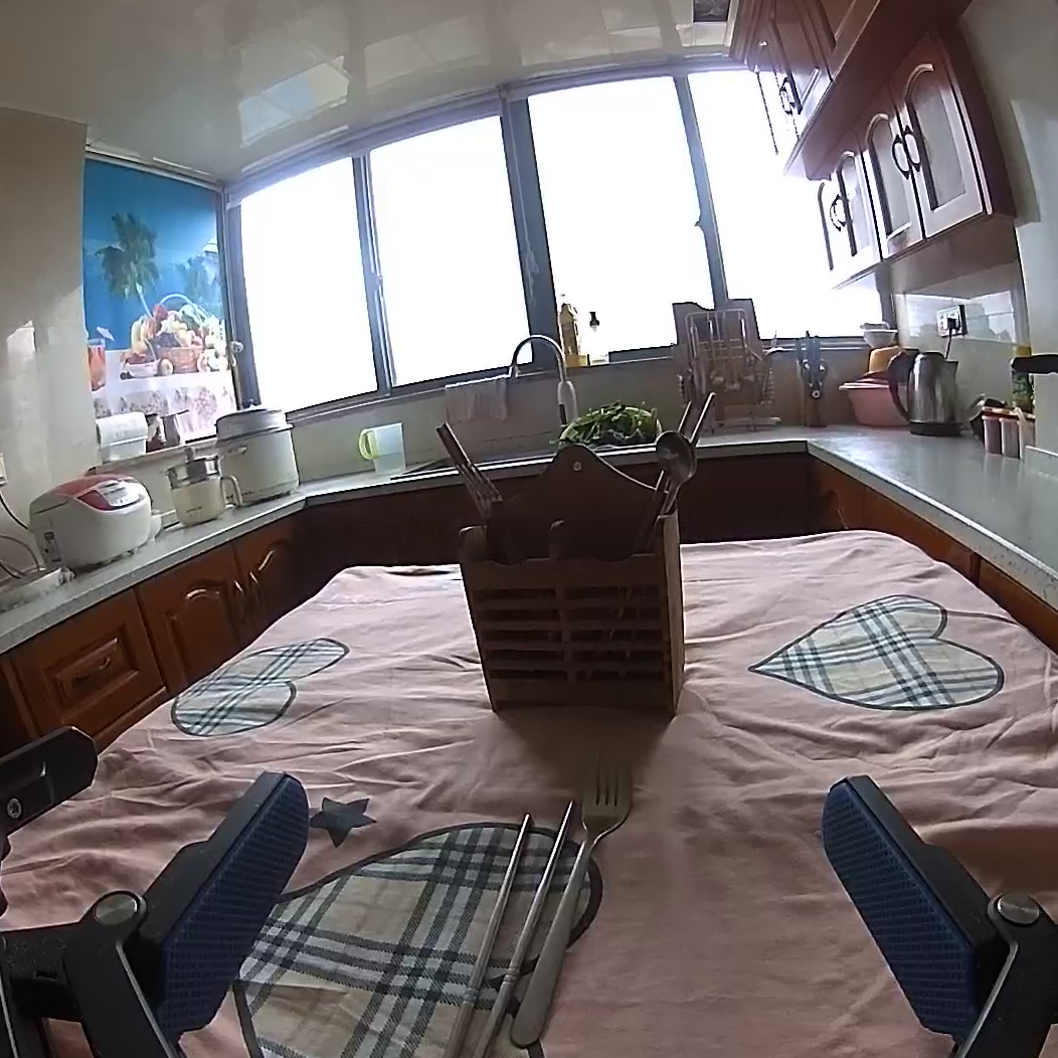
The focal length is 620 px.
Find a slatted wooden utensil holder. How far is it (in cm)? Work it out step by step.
Pixel: (584, 631)
Edges: (477, 637), (681, 613)
Apparent span = sqrt((681 - 477)^2 + (637 - 613)^2) = 205 px
True span: about 14.9 cm
Depth = focal length * true span / apparent span = 620 * 14.9 / 205 = 45.1 cm
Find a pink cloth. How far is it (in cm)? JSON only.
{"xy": [735, 1049], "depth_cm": 17.8}
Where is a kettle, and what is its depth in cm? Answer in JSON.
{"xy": [919, 377], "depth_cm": 136.4}
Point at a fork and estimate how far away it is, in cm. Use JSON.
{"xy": [606, 799], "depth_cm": 34.1}
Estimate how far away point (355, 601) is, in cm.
77.8
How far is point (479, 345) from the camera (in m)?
2.258
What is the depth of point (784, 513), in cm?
150.5
